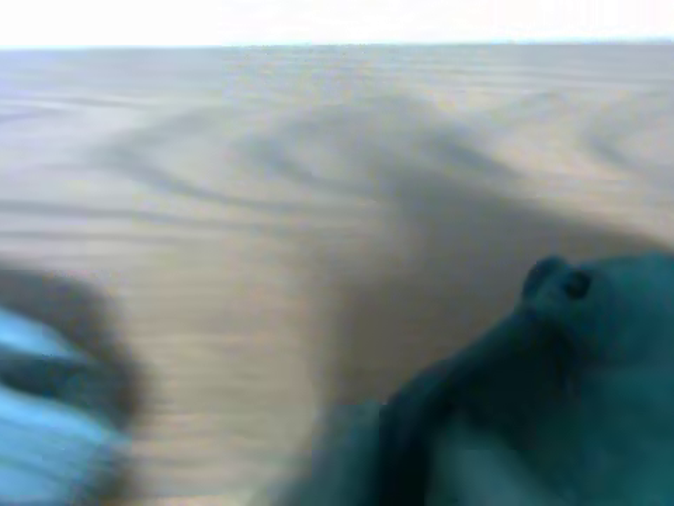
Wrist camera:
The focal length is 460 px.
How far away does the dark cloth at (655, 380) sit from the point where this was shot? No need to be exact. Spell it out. two hundred twenty-four millimetres
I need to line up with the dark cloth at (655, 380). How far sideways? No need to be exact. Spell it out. right one hundred twenty-four millimetres
